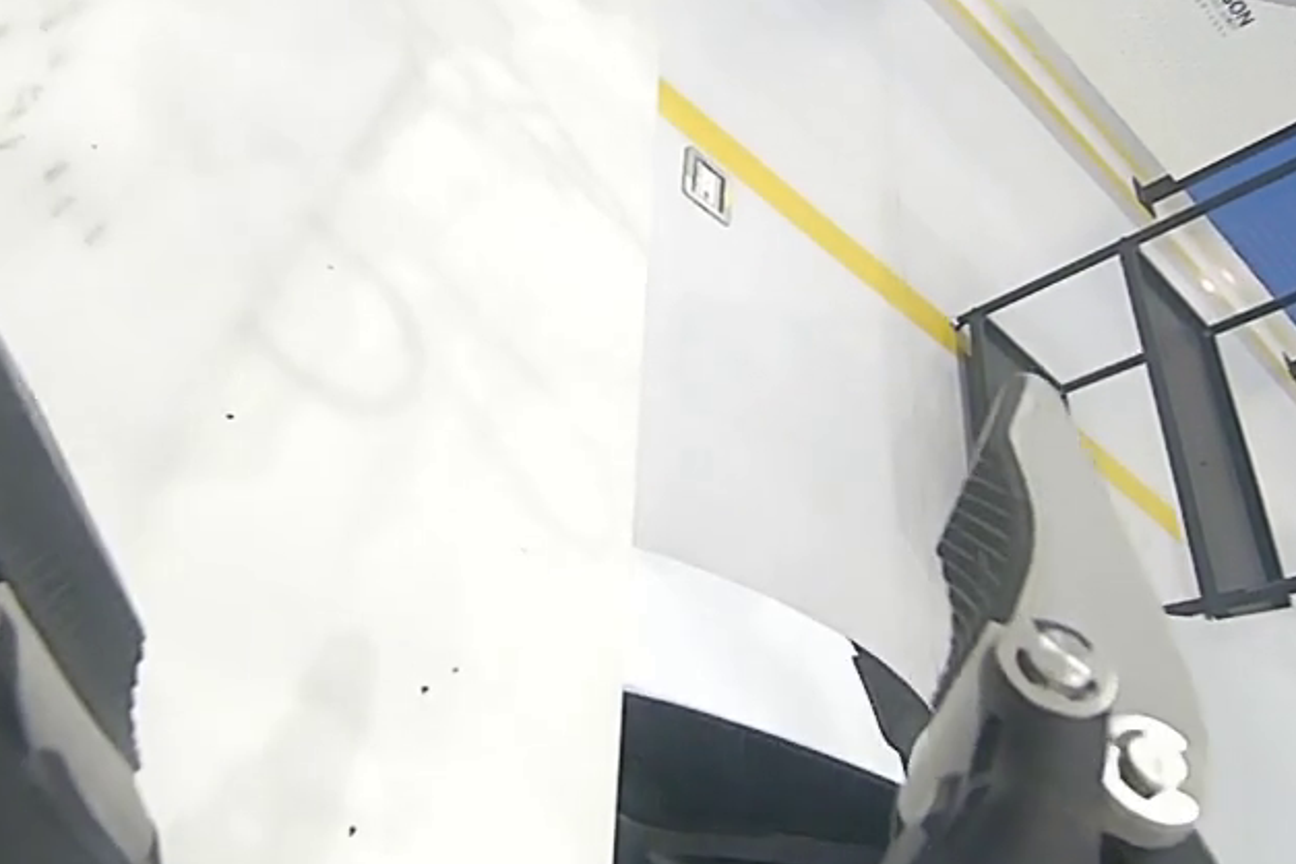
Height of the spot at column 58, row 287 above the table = 0.0 cm.
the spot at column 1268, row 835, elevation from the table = 12.9 cm.
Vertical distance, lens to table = 22.7 cm.
